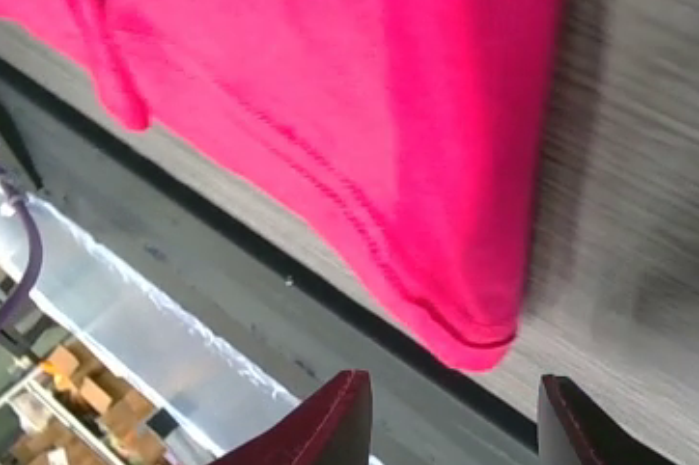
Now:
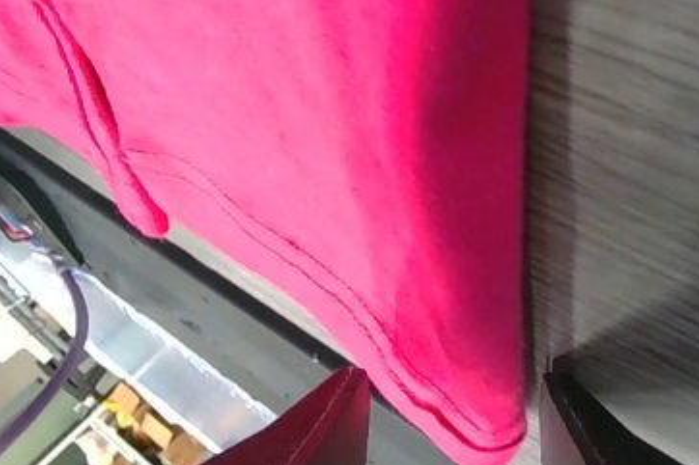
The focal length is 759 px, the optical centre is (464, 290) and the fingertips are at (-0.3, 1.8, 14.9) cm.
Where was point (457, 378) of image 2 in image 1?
[459, 263]
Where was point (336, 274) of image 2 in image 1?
[332, 165]
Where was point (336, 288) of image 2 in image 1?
[330, 180]
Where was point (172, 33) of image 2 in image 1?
out of view
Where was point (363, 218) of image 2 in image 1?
[373, 93]
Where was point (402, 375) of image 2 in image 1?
[396, 268]
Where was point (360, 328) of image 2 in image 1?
[352, 224]
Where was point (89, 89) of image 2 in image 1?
out of view
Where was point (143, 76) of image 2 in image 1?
out of view
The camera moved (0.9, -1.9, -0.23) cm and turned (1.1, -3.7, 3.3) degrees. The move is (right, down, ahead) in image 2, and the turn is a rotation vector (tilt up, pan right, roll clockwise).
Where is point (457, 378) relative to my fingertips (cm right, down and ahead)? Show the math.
Same point in image 1: (459, 263)
Lens distortion: small
With the camera's turn undone = (459, 263) rotated by (-1.1, 3.7, -3.3) degrees = (507, 276)
Shift in y = 276 - 378 = -102 px
Pixels from centre = 276 - 290 = -14 px
Depth = (focal length * move down - pixels from centre * move ahead) / shift = (759 * (-1.9) - (-14) * (-0.23)) / (-102) = (-1442.1 - 3.22) / (-102) = -1445.32 / (-102) = 14.2 cm
Right of the camera = (x - centre x) * depth / focal length = (457 - 464) * 14.2 / 759 = -0.1 cm
Down from the camera = (y - centre y) * depth / focal length = (378 - 290) * 14.2 / 759 = 1.6 cm
Offset = (right, down, depth) - fingertips = (-0.1, 1.6, 14.2) - (-0.3, 1.8, 14.9) = (0.2, -0.2, -0.7) cm
Between the fingers? yes
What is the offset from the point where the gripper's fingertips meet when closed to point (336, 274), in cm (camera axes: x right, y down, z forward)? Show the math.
Same point in image 1: (332, 165)
Lens distortion: small
With the camera's turn undone = (332, 165) rotated by (-1.1, 3.7, -3.3) degrees = (376, 187)
Shift in y = 187 - 274 = -87 px
Pixels from centre = 187 - 290 = -103 px
Depth = (focal length * move down - pixels from centre * move ahead) / shift = (759 * (-1.9) - (-103) * (-0.23)) / (-87) = (-1442.1 - 23.69) / (-87) = -1465.79 / (-87) = 16.8 cm
Right of the camera = (x - centre x) * depth / focal length = (336 - 464) * 16.8 / 759 = -2.8 cm
Down from the camera = (y - centre y) * depth / focal length = (274 - 290) * 16.8 / 759 = -0.4 cm
Offset = (right, down, depth) - fingertips = (-2.8, -0.4, 16.8) - (-0.3, 1.8, 14.9) = (-2.5, -2.2, 1.9) cm
Between the fingers? no
